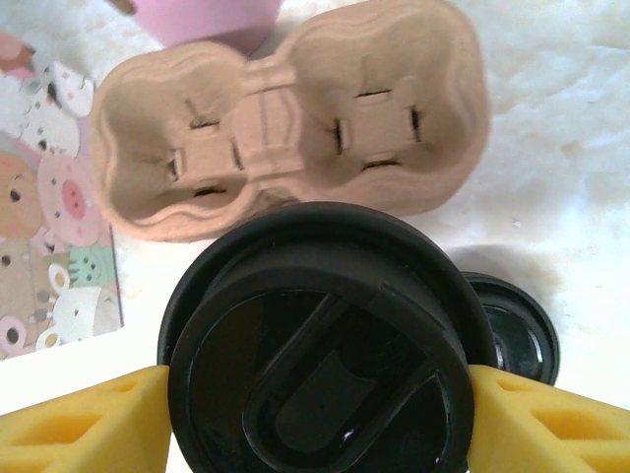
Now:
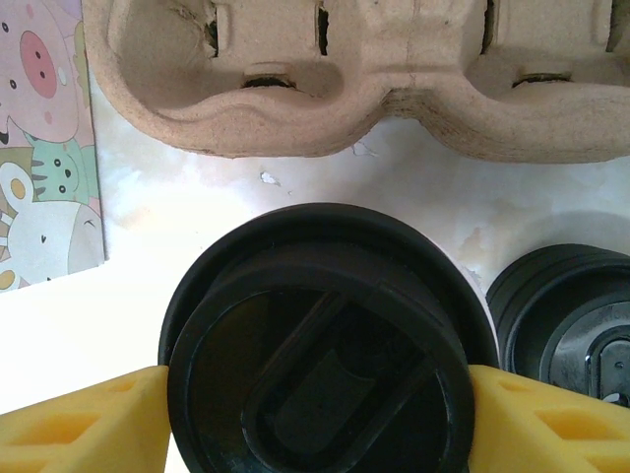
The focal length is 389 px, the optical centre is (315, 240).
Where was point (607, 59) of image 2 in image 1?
[418, 146]
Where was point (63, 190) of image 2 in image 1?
[90, 278]
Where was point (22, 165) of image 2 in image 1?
[62, 264]
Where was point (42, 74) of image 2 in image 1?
[76, 205]
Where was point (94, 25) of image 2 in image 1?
[97, 178]
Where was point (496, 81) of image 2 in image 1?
[350, 170]
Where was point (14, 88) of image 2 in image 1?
[57, 217]
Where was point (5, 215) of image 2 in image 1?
[51, 297]
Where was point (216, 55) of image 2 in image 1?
[177, 179]
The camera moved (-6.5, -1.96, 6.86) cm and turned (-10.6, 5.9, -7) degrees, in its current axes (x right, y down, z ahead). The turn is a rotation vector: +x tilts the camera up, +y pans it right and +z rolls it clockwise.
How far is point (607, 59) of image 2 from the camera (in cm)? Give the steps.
Same point in image 1: (418, 146)
Lens distortion: small
With the camera's turn undone = (418, 146) rotated by (10.6, -5.9, 7) degrees = (397, 80)
Parallax in x = 397 - 607 = -210 px
Pixels from centre = 397 - 315 = 82 px
Depth = (focal length × move right - pixels from centre × move ahead) / parallax = (389 × (-6.5) - 82 × 6.86) / (-210) = (-2528.5 - 562.52) / (-210) = -3091.02 / (-210) = 14.7 cm
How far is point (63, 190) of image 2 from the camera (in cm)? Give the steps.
Same point in image 1: (90, 278)
Lens distortion: small
With the camera's turn undone = (90, 278) rotated by (10.6, -5.9, 7) degrees = (33, 174)
Parallax in x = 33 - 63 = -30 px
Pixels from centre = 33 - 315 = -282 px
Depth = (focal length × move right - pixels from centre × move ahead) / parallax = (389 × (-6.5) - (-282) × 6.86) / (-30) = (-2528.5 - (-1934.52)) / (-30) = -593.98 / (-30) = 19.8 cm
